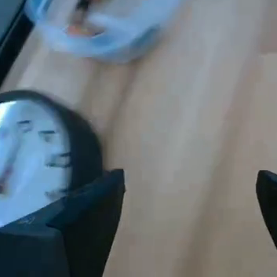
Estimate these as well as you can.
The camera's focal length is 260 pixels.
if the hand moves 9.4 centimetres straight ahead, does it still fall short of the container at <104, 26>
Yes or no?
Yes.
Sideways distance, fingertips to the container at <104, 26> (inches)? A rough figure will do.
3 inches left.
